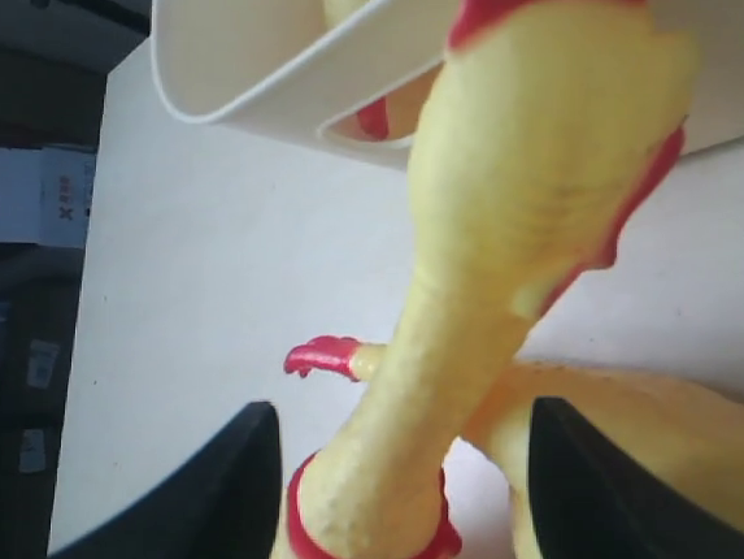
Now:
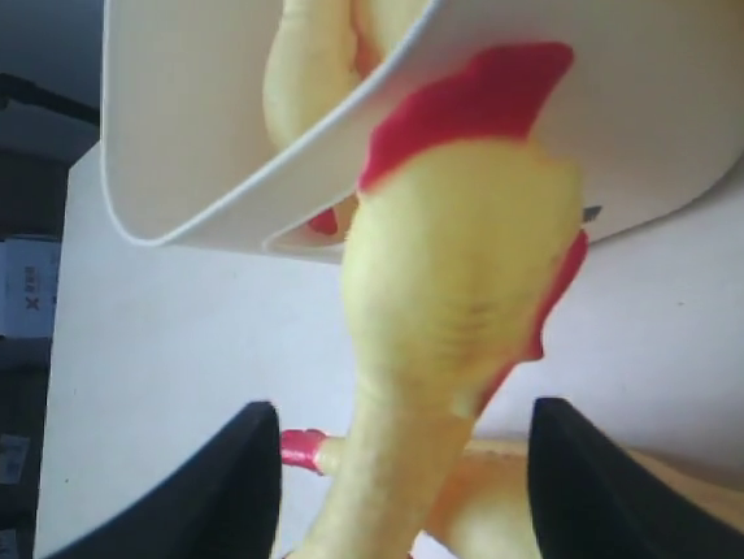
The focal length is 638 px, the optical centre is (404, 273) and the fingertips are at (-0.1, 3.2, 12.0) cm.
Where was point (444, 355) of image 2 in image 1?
[517, 244]
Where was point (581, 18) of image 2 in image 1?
out of view
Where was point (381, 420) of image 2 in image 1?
[435, 314]
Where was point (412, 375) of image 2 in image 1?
[478, 263]
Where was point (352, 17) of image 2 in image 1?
out of view
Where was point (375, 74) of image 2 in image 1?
out of view
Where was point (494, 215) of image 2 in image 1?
[596, 85]
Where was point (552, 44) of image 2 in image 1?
out of view
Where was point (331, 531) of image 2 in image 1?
[369, 425]
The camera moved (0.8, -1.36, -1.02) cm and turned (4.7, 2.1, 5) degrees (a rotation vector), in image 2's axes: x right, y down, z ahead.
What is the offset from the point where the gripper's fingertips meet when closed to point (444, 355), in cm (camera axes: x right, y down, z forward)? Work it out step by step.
In image 1: (517, 244)
Lens distortion: small
With the camera's turn undone = (517, 244) rotated by (-4.7, -2.1, -5) degrees = (492, 288)
Disparity in y = 288 − 355 = -67 px
Pixels from centre = 288 − 273 = 15 px
Depth = (focal length × move down − pixels from centre × move ahead) / disparity = (638 × (-1.36) − 15 × (-1.02)) / (-67) = (-867.68 − (-15.3)) / (-67) = -852.38 / (-67) = 12.7 cm
Right of the camera = (x − centre x) × depth / focal length = (444 − 404) × 12.7 / 638 = 0.8 cm
Down from the camera = (y − centre y) × depth / focal length = (355 − 273) × 12.7 / 638 = 1.6 cm
From the fingertips = (right, down, depth) − fingertips = (0.8, 1.6, 12.7) − (-0.1, 3.2, 12.0) = (0.9, -1.6, 0.7) cm
Between the fingers? maybe
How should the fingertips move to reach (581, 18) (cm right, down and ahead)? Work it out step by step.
In image 1: out of view, so can't triangulate
Depth ≈ 13.0 cm
Right of the camera = (x − centre x) × depth / focal length = (581 − 404) × 13.0 / 638 = 3.6 cm
Down from the camera = (y − centre y) × depth / focal length = (18 − 273) × 13.0 / 638 = -5.2 cm
From the fingertips = (right, down, depth) − fingertips = (3.6, -5.2, 13.0) − (-0.1, 3.2, 12.0) = (3.7, -8.4, 1.0) cm
Between the fingers? no
